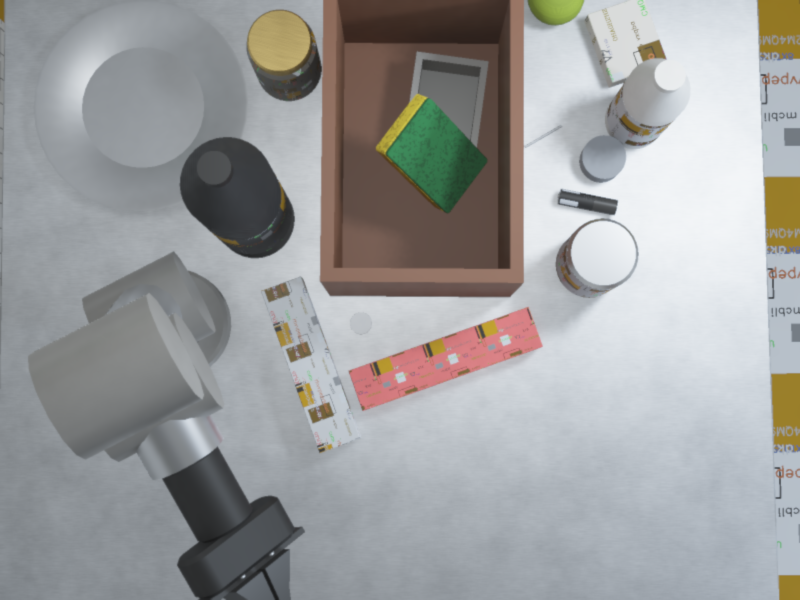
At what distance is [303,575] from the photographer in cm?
139.7

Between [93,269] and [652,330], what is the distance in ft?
2.051

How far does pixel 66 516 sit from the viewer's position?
1.403 m

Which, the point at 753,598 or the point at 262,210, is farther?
the point at 753,598

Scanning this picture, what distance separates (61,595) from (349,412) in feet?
1.230

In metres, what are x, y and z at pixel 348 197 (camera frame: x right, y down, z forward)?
(-0.057, -0.114, 1.428)

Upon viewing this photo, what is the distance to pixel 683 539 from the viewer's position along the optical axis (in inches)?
55.04

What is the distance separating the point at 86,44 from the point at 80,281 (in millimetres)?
266

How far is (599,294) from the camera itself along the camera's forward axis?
1.379 metres

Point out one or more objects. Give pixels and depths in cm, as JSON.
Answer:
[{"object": "battery", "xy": [587, 202], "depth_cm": 141.1}, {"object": "sponge", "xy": [432, 153], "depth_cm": 132.0}]

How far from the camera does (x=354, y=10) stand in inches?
52.10

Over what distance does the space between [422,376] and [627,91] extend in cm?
36.7

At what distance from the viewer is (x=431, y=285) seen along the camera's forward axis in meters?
1.286

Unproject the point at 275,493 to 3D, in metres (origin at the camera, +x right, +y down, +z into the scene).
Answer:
(-0.137, 0.212, 1.404)

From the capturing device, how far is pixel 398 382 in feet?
4.511

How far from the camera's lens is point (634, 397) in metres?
1.411

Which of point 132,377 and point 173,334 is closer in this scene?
point 132,377
